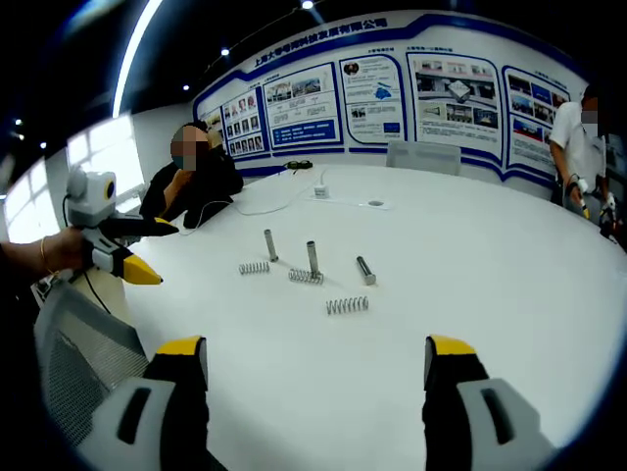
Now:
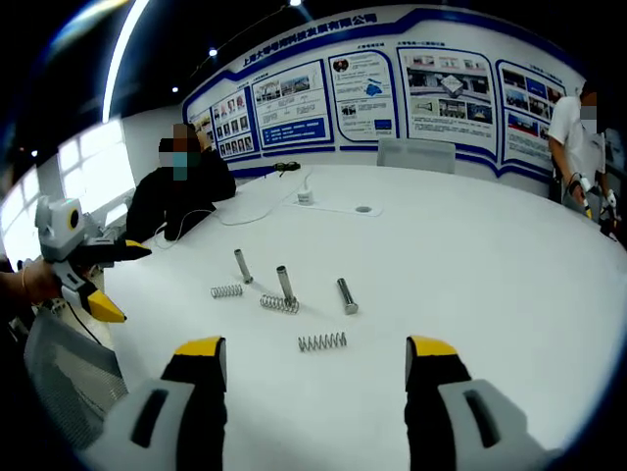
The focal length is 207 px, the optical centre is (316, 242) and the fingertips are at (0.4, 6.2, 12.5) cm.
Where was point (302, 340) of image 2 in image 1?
[329, 303]
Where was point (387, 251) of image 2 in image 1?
[399, 238]
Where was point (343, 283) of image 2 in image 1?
[362, 260]
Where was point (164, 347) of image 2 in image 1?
[188, 321]
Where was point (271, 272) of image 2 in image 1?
[298, 249]
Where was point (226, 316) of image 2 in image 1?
[254, 290]
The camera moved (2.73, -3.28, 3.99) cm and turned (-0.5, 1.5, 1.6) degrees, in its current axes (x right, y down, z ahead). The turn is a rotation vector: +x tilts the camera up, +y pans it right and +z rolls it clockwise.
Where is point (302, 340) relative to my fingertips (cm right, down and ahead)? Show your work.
In image 1: (329, 303)
Lens distortion: too large to triangulate
Depth by eye ≈ 21.4 cm
Right of the camera ≈ -1.7 cm
Down from the camera ≈ 11.0 cm
From the fingertips = (right, down, depth) - fingertips = (-1.7, 11.0, 21.4) - (0.4, 6.2, 12.5) = (-2.1, 4.8, 8.9) cm
Is that point where the fingertips would close? no
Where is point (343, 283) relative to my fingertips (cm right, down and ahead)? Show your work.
In image 1: (362, 260)
Lens distortion: small
Corrected for the turn = (362, 260) rotated by (0.5, -1.5, -1.6) degrees = (357, 257)
Parallax in y = 257 - 283 = -26 px
Pixels from centre = 257 - 242 = 15 px
Depth = (focal length * move down - pixels from centre * move ahead) / parallax = (207 * (-3.28) - 15 * 3.99) / (-26) = (-678.96 - 59.85) / (-26) = -738.81 / (-26) = 28.4 cm
Right of the camera = (x - centre x) * depth / focal length = (343 - 316) * 28.4 / 207 = 3.7 cm
Down from the camera = (y - centre y) * depth / focal length = (283 - 242) * 28.4 / 207 = 5.6 cm
From the fingertips = (right, down, depth) - fingertips = (3.7, 5.6, 28.4) - (0.4, 6.2, 12.5) = (3.3, -0.6, 15.9) cm
Is that point where the fingertips would close? no
